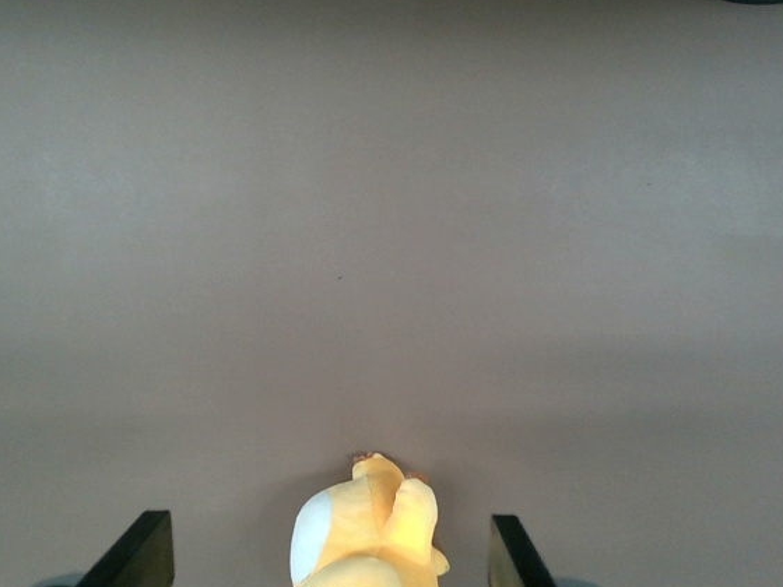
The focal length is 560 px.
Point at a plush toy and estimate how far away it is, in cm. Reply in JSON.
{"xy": [365, 563], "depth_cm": 41.2}
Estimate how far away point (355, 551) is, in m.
0.439
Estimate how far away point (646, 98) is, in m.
0.510
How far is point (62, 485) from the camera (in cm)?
56.5
